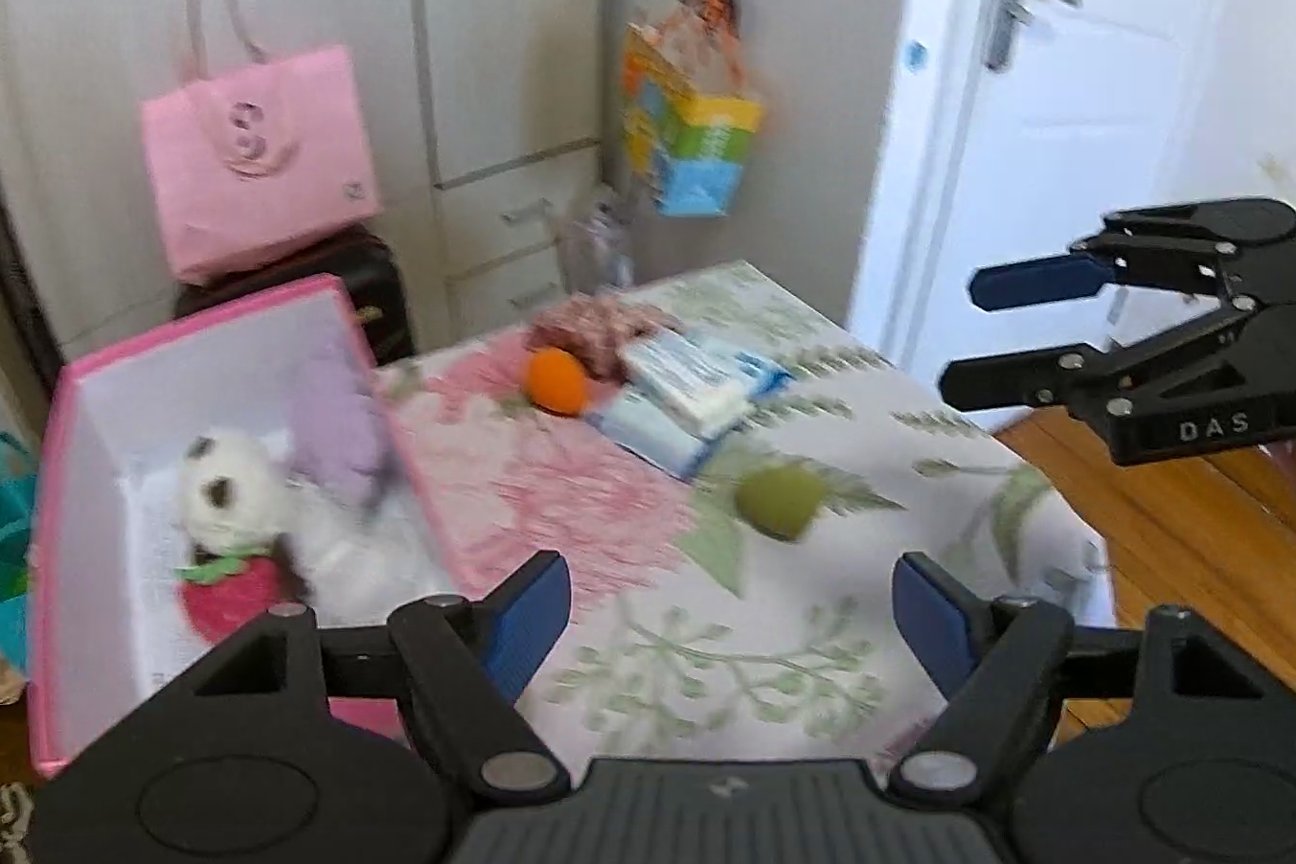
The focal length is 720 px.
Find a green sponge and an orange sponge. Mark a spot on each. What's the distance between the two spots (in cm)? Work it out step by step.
Green sponge: at (776, 500), depth ≈ 41.7 cm
Orange sponge: at (553, 379), depth ≈ 47.2 cm
Offset across the image ≈ 16.2 cm
Depth offset = 47.2 − 41.7 = 5.5 cm
Total distance = √(offset across the image² + depth offset²) = √(16.2² + 5.5²) = 17.1 cm
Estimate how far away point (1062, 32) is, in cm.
87.0
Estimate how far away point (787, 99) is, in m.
0.91
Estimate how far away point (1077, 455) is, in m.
1.44
